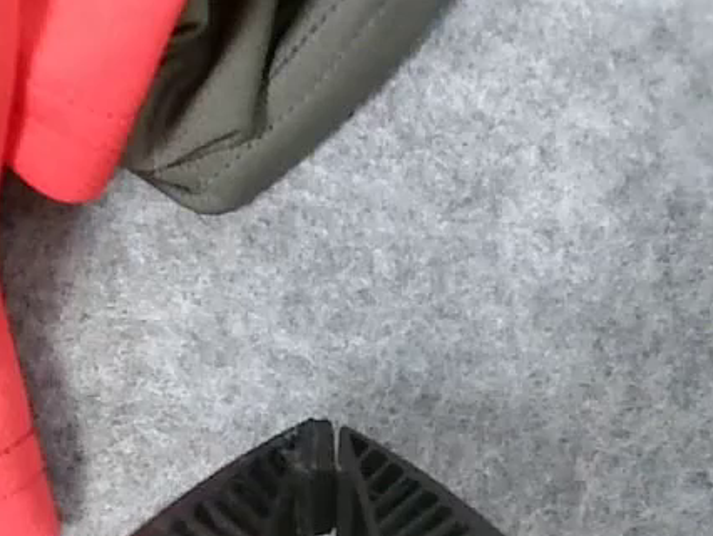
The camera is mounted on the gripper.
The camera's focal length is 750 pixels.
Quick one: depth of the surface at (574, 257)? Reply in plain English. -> In camera coordinates, the surface at (574, 257) has a depth of 5.5 in.
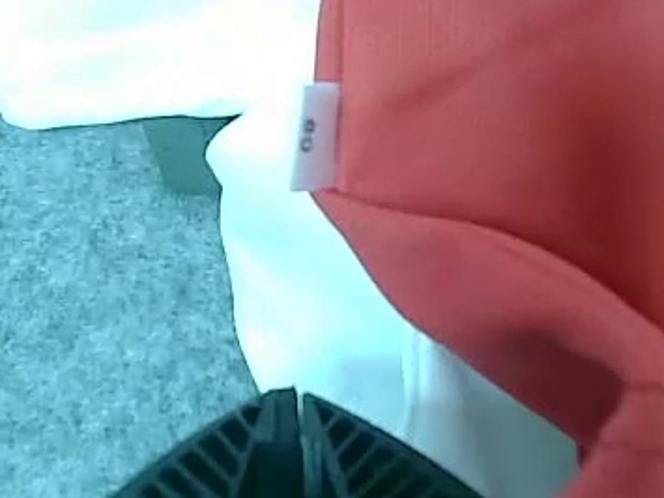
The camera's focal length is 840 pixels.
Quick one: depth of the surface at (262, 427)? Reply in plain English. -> In camera coordinates, the surface at (262, 427) has a depth of 4.7 in.
